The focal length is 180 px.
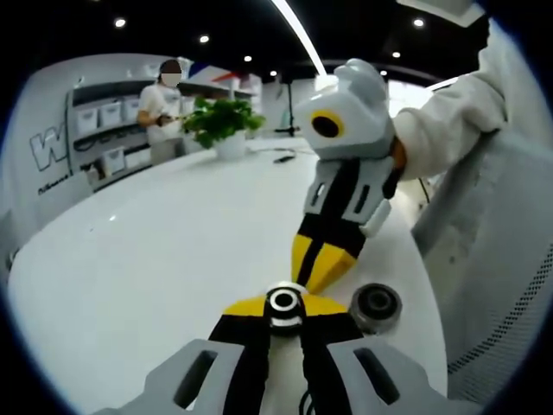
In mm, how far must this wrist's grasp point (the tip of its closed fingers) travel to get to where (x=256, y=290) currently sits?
49

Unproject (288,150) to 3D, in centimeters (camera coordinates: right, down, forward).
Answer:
(3.8, -31.7, 90.7)

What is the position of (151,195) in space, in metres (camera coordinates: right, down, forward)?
(-0.355, -0.045, 0.411)

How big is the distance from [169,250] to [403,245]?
307 millimetres

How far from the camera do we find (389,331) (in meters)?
0.103

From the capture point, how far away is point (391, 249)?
0.634 ft

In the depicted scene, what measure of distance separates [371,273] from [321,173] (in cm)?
11.6

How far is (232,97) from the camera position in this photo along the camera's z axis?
292.8cm

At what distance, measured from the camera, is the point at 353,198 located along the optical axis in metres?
0.141

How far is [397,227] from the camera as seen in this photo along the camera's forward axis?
0.768 ft

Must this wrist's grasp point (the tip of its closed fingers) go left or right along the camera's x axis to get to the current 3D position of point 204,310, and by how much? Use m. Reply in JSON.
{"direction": "left", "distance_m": 0.070}

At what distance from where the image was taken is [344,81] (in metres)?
0.113

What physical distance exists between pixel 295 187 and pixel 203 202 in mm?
199

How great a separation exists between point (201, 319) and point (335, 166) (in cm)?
18.7

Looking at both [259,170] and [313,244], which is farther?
[259,170]

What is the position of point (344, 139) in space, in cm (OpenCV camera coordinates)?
(5.2, -5.9, 13.5)

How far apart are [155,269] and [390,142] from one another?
0.917ft

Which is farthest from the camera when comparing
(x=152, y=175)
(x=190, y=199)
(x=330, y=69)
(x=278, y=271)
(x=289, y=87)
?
(x=330, y=69)

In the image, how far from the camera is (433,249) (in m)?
0.180

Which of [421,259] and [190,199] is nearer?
[421,259]

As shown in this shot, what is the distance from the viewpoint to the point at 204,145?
70.3 cm

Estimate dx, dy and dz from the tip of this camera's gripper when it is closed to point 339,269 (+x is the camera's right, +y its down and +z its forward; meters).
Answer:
(0.041, -0.015, 0.015)

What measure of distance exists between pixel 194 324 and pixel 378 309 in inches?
5.67

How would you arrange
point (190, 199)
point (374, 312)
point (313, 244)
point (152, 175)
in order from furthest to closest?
point (152, 175) → point (190, 199) → point (313, 244) → point (374, 312)

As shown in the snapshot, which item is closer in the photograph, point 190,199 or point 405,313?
point 405,313

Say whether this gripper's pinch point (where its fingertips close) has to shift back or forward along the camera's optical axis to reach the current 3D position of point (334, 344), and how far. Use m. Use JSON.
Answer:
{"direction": "back", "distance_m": 0.059}

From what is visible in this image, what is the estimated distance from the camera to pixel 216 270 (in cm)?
17.9
